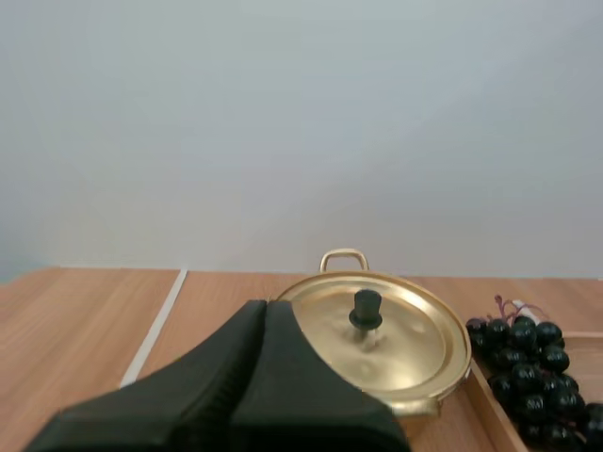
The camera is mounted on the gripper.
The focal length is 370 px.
If I'm looking through this camera, how far away is the spot at pixel (585, 149)? No need to be exact. Write numbers in words. Answer: Four hundred sixty-one millimetres
Tell me how far into the scene the spot at pixel (24, 422) sits, measured from the camera. No need to be exact. Write numbers in words. Answer: Two hundred ninety-three millimetres
Distance of the spot at pixel (453, 73) from the lens? No need to be exact. Write numbers in words. Answer: Four hundred twenty-one millimetres
camera to the pot at pixel (414, 376) longer than camera to the spot at pixel (253, 40)? Return a boolean. Answer: False
am i right that the spot at pixel (137, 371) is further from camera than the spot at pixel (433, 94)
Return a boolean. Answer: False
Could you estimate how far the spot at pixel (363, 30) is from the camera? No need to be exact. Write numbers in words. Answer: Four hundred millimetres
Measure the spot at pixel (137, 371) to the spot at pixel (453, 73), straight line. No need to be exact. Write numbers in words. Answer: Four hundred sixty-three millimetres
